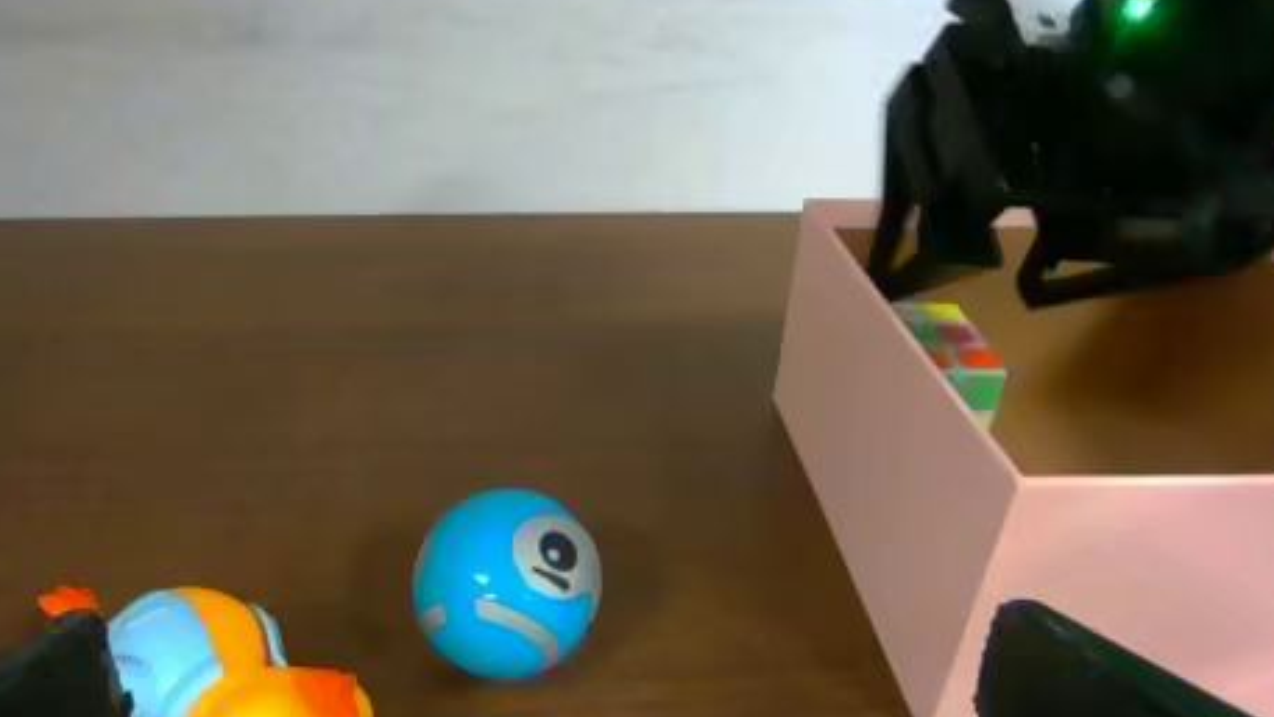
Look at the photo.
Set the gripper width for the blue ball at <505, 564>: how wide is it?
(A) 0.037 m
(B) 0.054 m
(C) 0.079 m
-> B
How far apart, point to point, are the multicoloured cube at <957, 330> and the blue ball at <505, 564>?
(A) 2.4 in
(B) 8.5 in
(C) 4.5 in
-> B
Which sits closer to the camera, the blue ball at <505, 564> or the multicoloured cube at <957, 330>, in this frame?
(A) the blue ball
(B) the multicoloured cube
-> A
